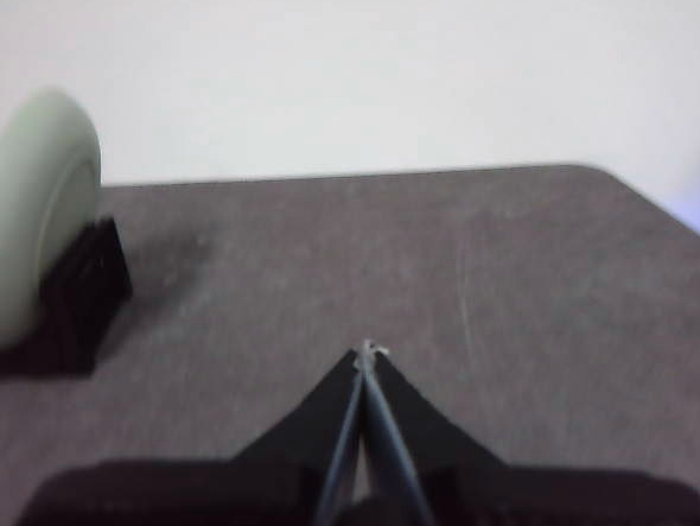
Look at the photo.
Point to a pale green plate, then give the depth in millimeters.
column 35, row 211, 340 millimeters
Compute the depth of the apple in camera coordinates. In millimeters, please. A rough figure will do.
I don't see an apple.
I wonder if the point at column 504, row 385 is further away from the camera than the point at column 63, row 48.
Nope.
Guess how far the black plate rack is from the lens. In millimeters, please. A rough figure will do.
405 millimeters.
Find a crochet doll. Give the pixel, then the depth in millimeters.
I don't see any crochet doll in this image.
